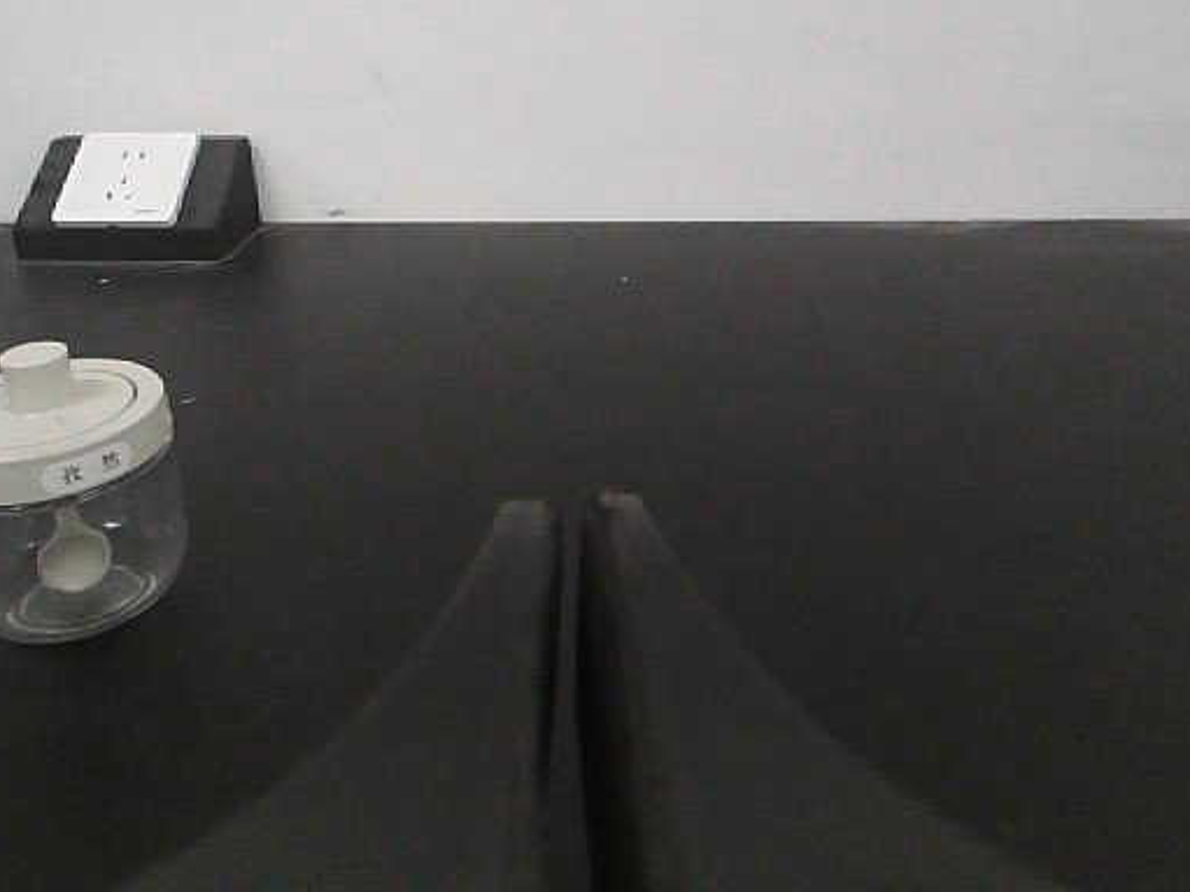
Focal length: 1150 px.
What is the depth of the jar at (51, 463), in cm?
40.4
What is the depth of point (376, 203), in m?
0.88
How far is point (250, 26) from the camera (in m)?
0.84
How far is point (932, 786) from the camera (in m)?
0.35
